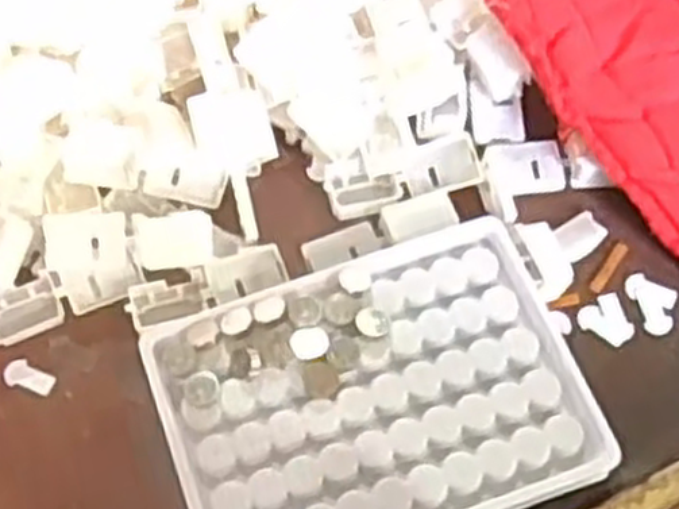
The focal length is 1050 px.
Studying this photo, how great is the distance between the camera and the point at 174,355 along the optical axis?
34.5 cm

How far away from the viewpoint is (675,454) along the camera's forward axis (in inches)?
13.69

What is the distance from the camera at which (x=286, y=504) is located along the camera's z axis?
0.325 metres

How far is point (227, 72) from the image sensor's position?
1.245ft

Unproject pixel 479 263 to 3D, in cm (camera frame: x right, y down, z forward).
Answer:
(4.8, 0.3, 36.2)

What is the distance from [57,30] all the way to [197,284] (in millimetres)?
102

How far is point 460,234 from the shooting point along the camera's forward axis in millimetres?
368

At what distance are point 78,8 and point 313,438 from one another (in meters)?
0.170

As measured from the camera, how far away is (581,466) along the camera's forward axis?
332 millimetres

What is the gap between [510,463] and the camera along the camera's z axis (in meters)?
0.330

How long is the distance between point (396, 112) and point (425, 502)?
0.465 ft

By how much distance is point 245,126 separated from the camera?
1.241ft

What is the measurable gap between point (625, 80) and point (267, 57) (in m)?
0.130

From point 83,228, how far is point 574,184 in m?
0.177

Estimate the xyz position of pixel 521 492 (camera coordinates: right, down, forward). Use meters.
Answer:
(0.056, 0.073, 0.329)

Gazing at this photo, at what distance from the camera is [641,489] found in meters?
0.343

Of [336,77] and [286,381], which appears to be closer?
[286,381]

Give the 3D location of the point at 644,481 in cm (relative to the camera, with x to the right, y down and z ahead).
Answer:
(9.8, 7.3, 34.4)

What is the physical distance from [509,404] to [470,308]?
0.035 meters
